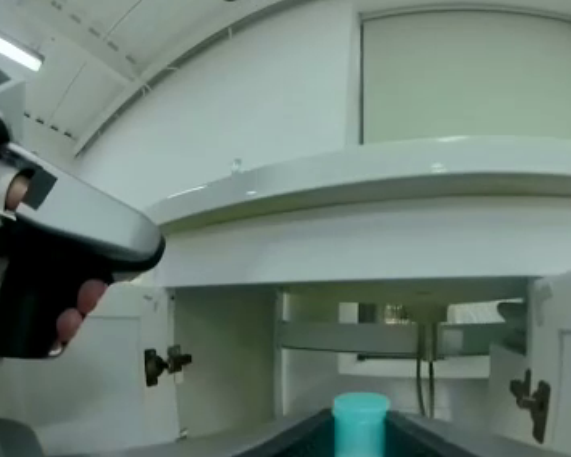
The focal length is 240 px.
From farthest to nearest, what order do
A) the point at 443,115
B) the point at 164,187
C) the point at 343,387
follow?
the point at 164,187, the point at 443,115, the point at 343,387

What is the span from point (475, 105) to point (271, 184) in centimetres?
113.1

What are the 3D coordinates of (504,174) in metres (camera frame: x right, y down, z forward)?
(0.197, -0.065, 0.173)

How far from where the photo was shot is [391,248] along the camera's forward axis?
0.775 ft

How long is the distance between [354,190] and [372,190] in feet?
0.06

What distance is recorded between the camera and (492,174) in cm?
17.9

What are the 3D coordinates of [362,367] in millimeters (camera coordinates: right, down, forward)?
(206, 397, 593)

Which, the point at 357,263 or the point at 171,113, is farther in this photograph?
the point at 171,113

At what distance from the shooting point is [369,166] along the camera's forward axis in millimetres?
243

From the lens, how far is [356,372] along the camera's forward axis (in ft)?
1.96

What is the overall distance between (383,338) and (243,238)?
0.46 meters

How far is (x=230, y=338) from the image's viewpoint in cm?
55.2

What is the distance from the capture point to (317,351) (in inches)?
26.00

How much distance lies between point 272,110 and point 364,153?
1.07m

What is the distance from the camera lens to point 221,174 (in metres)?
1.21

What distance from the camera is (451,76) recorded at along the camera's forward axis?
976 mm

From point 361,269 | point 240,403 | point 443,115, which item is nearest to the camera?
point 361,269

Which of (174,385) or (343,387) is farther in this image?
(343,387)

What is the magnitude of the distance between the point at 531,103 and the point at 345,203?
124.5 cm

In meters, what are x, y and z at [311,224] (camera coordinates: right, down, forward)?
(0.030, -0.005, 0.295)

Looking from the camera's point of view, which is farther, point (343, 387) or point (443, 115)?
point (443, 115)

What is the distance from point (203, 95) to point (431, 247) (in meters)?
1.85

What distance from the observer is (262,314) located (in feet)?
2.23
